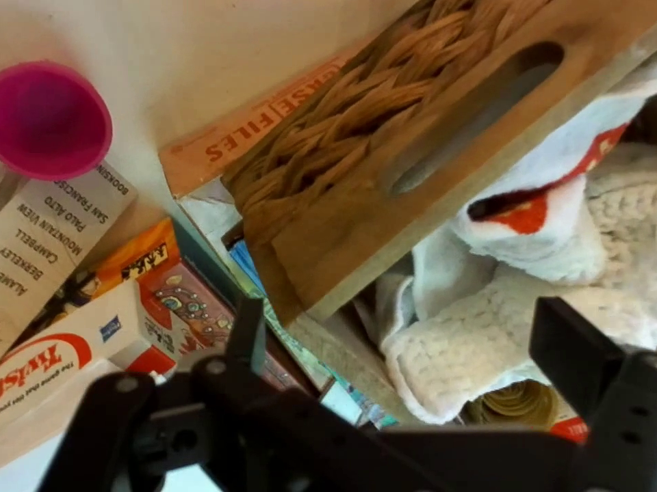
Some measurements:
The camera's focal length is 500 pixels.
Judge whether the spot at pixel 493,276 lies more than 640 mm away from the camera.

Nope.

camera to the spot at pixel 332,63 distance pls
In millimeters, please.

296 mm.

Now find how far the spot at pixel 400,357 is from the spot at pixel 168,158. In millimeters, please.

173 mm.

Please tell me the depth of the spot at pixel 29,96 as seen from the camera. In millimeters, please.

252 mm.

